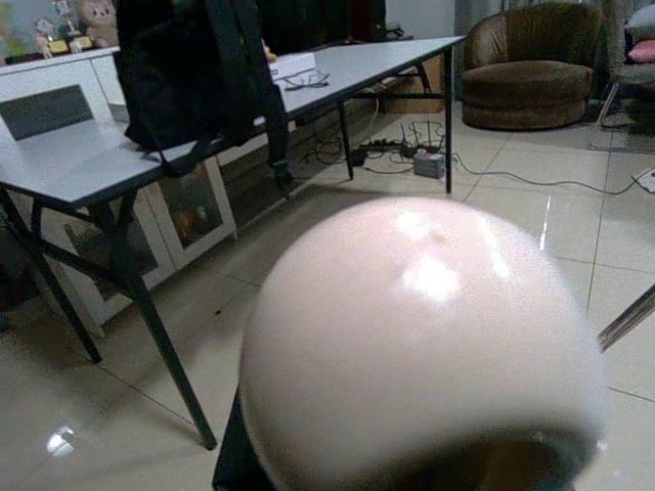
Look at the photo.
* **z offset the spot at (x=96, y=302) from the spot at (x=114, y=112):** 19.5cm
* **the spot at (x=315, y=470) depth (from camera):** 6.2cm
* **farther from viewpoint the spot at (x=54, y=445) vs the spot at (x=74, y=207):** the spot at (x=54, y=445)
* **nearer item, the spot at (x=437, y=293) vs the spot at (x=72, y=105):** the spot at (x=437, y=293)
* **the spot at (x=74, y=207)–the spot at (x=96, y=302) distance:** 79.5cm
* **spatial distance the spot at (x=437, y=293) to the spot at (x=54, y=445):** 127.2cm
